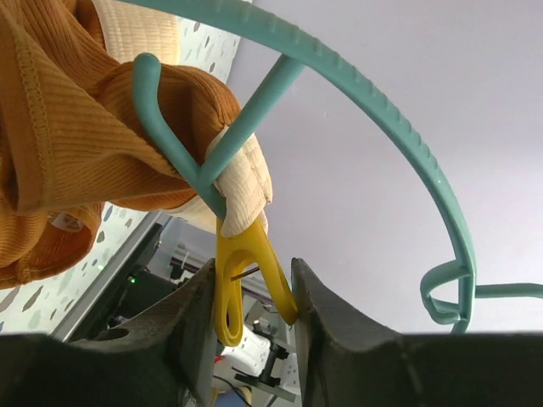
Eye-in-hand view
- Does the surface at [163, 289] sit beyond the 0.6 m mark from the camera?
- No.
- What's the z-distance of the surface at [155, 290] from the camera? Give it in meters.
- ~0.417 m.
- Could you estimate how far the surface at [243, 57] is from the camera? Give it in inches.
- ~20.2 in.
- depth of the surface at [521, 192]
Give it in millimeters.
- ~553 mm.
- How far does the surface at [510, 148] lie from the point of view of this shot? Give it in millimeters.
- ~517 mm.
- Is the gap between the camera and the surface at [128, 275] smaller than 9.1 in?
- No.
